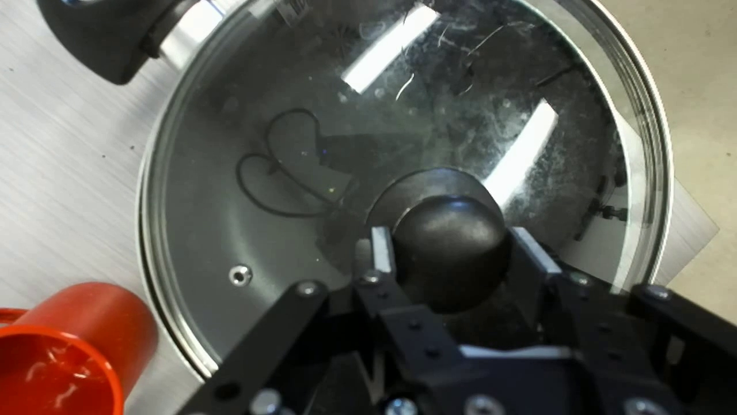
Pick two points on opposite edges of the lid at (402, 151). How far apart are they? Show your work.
Physical size ≈ 24.6 cm
Edge pixels: (141, 206), (657, 98)
Size in the image = √((657 − 141)² + (206 − 98)²) = 527 px
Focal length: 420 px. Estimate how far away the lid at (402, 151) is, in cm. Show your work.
Distance from the camera = focal length × physical size / size in the image = 420 × 24.6 / 527 = 19.6 cm
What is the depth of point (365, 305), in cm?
11.3
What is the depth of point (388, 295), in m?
0.12
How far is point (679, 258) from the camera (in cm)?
37.6
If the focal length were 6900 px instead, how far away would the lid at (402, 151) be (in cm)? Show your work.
Distance from the camera = focal length × physical size / size in the image = 6900 × 24.6 / 527 = 322.1 cm
